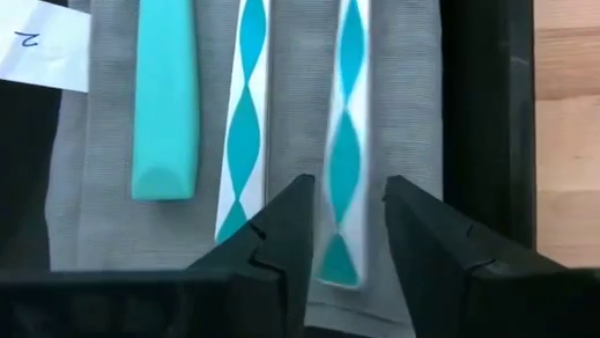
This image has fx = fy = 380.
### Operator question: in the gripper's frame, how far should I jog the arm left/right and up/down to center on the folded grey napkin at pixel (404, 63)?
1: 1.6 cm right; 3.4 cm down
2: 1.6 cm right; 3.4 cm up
2

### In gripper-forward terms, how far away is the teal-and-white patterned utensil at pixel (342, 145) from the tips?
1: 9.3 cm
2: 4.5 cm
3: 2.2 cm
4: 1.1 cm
4

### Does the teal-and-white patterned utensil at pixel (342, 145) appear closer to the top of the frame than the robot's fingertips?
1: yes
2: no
1

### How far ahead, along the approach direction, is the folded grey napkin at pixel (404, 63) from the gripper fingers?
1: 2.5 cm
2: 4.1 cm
1

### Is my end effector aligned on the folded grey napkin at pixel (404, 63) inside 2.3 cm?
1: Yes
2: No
2

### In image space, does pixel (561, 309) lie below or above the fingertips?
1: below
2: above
1

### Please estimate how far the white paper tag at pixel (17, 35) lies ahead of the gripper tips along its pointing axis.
2.3 cm

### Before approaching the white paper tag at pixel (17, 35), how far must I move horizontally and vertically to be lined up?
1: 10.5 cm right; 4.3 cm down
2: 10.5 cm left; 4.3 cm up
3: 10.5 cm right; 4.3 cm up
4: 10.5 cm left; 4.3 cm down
2

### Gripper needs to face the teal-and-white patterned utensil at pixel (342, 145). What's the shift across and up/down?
0.4 cm left; 1.1 cm up

